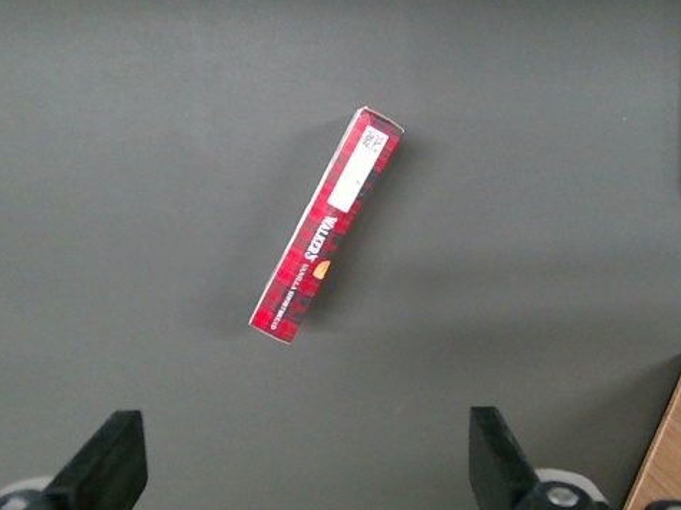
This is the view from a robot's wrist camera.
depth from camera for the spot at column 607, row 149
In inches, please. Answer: 21.3 in
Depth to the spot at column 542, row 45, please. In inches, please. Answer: 20.5 in
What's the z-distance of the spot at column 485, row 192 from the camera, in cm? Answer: 54.7 cm
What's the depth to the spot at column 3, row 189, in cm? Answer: 54.2 cm
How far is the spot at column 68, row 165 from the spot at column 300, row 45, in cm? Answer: 25.4 cm
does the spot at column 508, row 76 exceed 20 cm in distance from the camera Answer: yes
